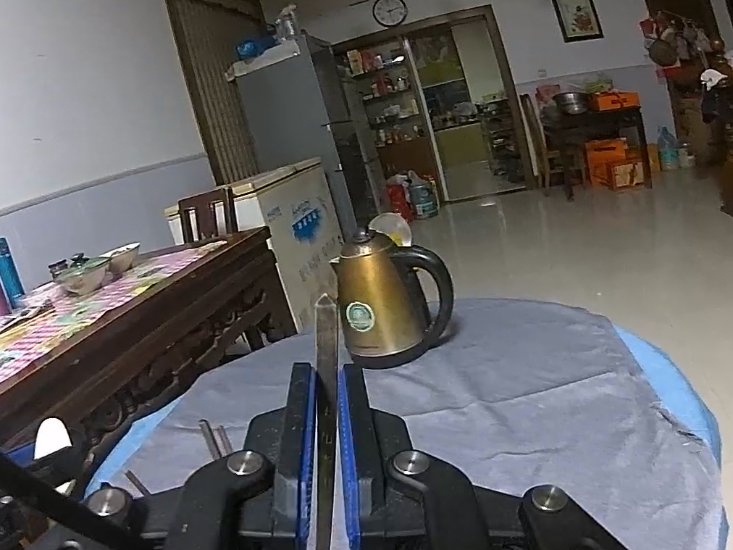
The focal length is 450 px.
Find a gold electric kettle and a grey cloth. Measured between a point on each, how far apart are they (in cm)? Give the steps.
Gold electric kettle: at (387, 328), depth ≈ 72.1 cm
Grey cloth: at (532, 393), depth ≈ 53.9 cm
Offset in the image plane ≈ 19.2 cm
Depth offset = 72.1 - 53.9 = 18.2 cm
Straight-line distance = √(offset in the image plane² + depth offset²) = √(19.2² + 18.2²) = 26.5 cm
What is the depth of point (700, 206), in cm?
243.6
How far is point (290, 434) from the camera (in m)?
0.096
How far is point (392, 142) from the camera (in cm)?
477.6
